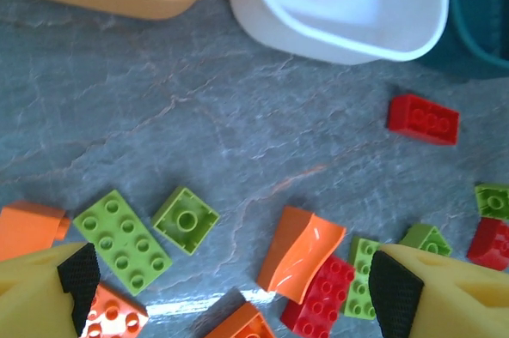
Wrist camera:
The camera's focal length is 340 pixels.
Considering the square lime brick at (186,220) and the curved orange brick at (301,246), which is closer to the gripper's fingertip position? The square lime brick.
which object is farther from the fingertips, the long lime brick at (121,239) or the red brick at (324,298)? just the name please. The red brick.
